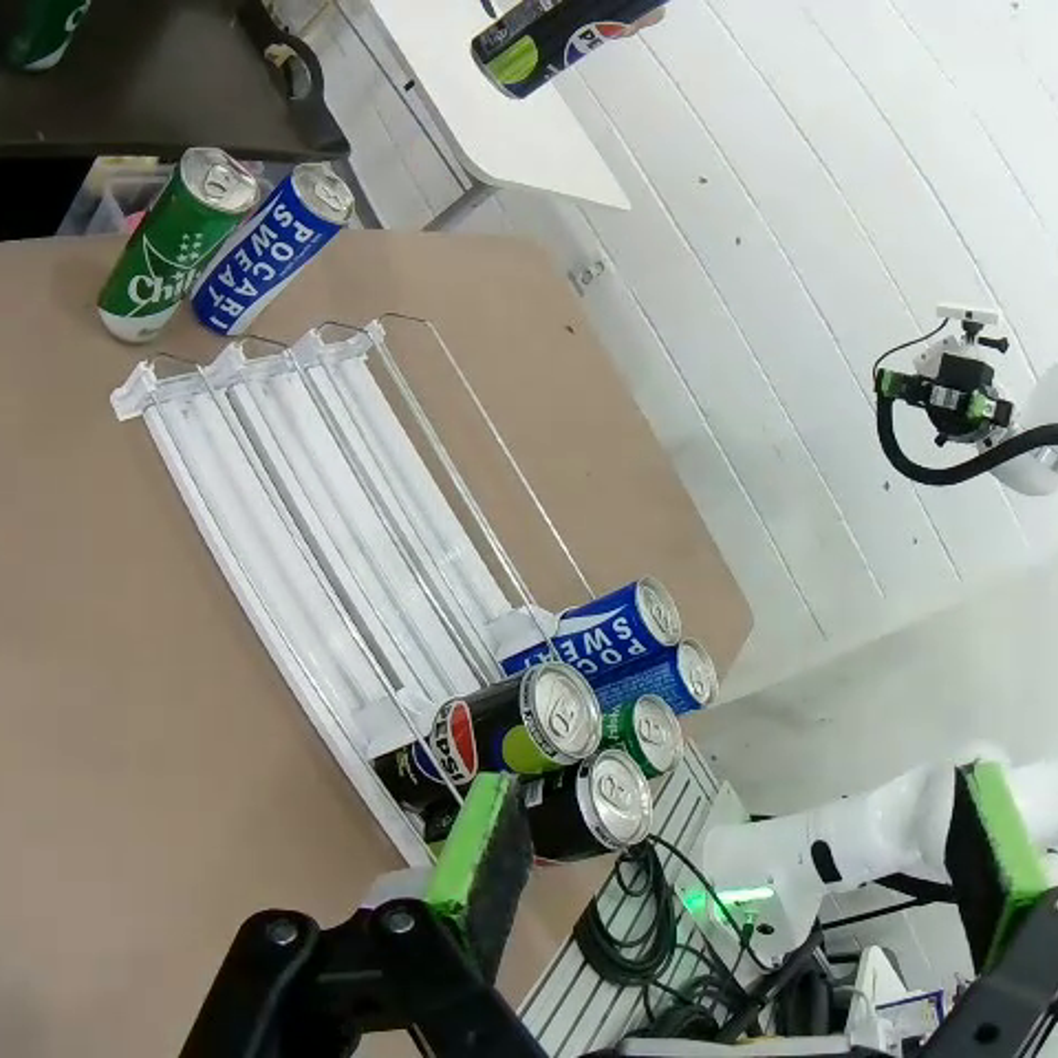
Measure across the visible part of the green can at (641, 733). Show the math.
Physical span: about 4.7 cm
Edge pixels: (626, 703), (660, 772)
Span in pixels = sqrt((660 - 626)^2 + (772 - 703)^2) = 77 px
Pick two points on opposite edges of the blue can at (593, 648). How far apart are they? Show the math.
Physical span: about 5.2 cm
Edge pixels: (575, 606), (605, 675)
Span in pixels = sqrt((605 - 575)^2 + (675 - 606)^2) = 75 px
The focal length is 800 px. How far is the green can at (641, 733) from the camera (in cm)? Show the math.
Depth = focal length * physical span / span in pixels = 800 * 4.7 / 77 = 48.8 cm
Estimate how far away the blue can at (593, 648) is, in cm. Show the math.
Depth = focal length * physical span / span in pixels = 800 * 5.2 / 75 = 55.5 cm
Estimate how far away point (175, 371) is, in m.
0.46
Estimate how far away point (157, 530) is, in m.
0.41
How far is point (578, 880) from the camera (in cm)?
57.2
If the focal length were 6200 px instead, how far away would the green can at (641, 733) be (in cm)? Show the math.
Depth = focal length * physical span / span in pixels = 6200 * 4.7 / 77 = 378.4 cm
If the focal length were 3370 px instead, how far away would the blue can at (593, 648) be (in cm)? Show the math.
Depth = focal length * physical span / span in pixels = 3370 * 5.2 / 75 = 233.7 cm
